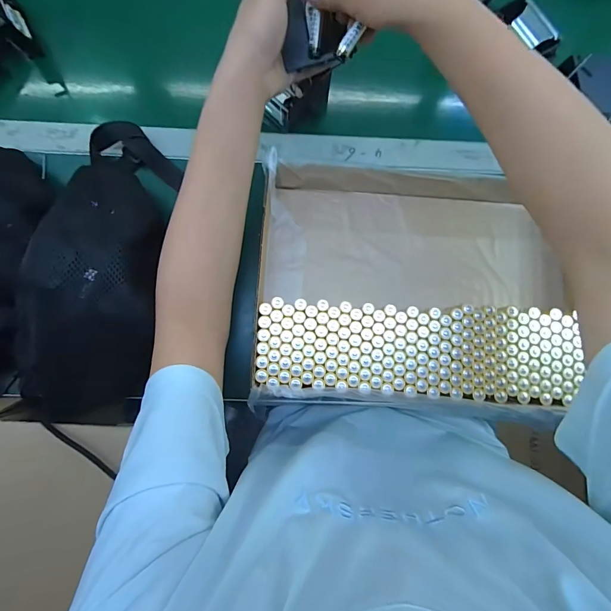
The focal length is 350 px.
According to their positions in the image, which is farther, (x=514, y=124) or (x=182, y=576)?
(x=514, y=124)

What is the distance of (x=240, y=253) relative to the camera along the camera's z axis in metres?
0.388

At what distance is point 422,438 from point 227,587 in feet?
0.975

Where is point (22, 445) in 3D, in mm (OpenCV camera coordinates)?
(-302, 150, 369)

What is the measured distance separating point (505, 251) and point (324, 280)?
0.232m

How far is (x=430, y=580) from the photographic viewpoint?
20.6cm

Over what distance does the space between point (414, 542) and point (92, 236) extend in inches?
15.52

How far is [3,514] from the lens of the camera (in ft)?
1.168

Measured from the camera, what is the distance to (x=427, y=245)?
0.432 meters

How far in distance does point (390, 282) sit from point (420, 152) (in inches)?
7.13

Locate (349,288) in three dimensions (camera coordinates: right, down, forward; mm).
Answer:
(54, -21, 425)

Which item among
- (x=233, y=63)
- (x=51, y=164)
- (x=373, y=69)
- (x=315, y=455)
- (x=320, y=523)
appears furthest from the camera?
(x=373, y=69)

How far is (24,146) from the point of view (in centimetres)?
43.3

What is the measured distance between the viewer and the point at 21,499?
365 mm

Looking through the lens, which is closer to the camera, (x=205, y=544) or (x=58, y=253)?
(x=205, y=544)

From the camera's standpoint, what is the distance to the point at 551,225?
0.976 feet

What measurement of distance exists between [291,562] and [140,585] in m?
0.092

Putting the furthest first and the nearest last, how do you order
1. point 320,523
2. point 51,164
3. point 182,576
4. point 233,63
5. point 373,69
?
point 373,69, point 51,164, point 233,63, point 320,523, point 182,576

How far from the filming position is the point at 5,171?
392mm

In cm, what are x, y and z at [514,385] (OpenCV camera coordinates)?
(22.5, 8.6, 37.2)

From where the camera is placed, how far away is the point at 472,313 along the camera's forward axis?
38.0 cm

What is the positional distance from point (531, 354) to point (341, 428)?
0.230 meters
